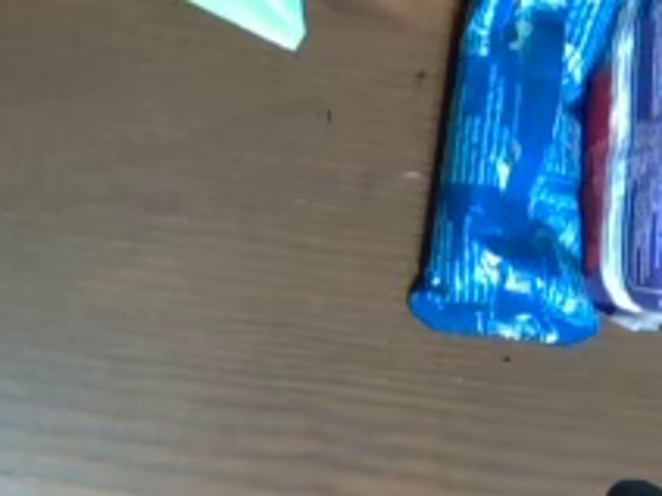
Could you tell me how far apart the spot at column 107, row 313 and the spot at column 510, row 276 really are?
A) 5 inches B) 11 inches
A
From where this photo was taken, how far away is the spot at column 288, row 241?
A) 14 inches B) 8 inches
A
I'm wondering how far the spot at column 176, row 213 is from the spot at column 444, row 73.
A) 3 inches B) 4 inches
B
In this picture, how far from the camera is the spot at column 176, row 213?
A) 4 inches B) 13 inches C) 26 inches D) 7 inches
B
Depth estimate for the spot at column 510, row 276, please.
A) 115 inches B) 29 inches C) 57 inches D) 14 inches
D
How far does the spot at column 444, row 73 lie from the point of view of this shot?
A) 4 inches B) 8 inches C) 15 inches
C
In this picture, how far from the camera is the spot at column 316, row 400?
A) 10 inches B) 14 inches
B
